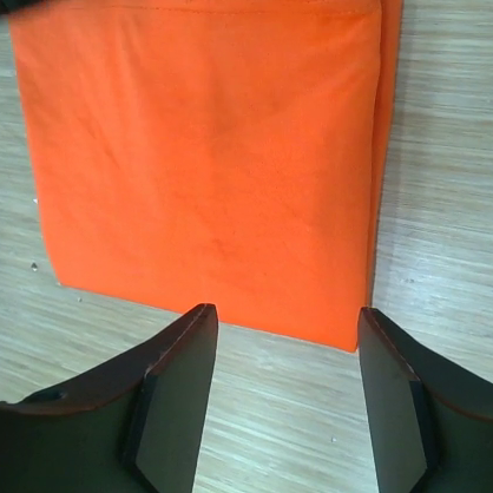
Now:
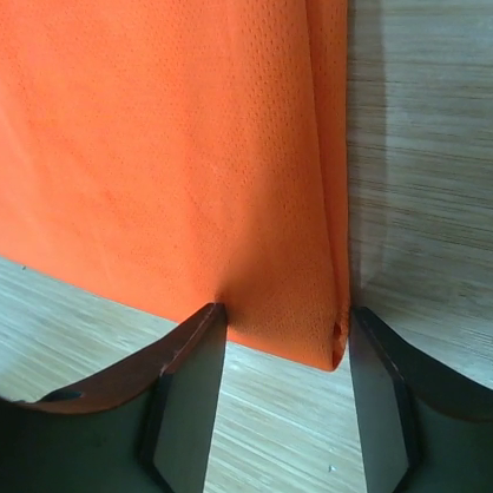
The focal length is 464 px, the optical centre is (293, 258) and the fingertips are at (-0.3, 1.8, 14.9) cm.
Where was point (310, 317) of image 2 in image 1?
[347, 315]
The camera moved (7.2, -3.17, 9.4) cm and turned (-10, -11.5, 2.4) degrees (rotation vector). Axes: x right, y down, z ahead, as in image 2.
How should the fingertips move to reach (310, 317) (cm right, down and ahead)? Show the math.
In image 1: (347, 315)
Lens distortion: small
With the camera's turn undone = (347, 315) rotated by (10, 11.5, -2.4) degrees = (445, 230)
Shift in x = 445 - 310 = 135 px
Pixels from centre = 445 - 293 = 152 px
Depth = (focal length * move right - pixels from centre * move ahead) / shift = (464 * 7.2 - 152 * 9.4) / 135 = (3340.8 - 1428.8) / 135 = 1912 / 135 = 14.2 cm
Right of the camera = (x - centre x) * depth / focal length = (310 - 293) * 14.2 / 464 = 0.5 cm
Down from the camera = (y - centre y) * depth / focal length = (317 - 258) * 14.2 / 464 = 1.8 cm
From the fingertips = (right, down, depth) - fingertips = (0.5, 1.8, 14.2) - (-0.3, 1.8, 14.9) = (0.8, 0.0, -0.7) cm
Is that point where the fingertips would close? yes
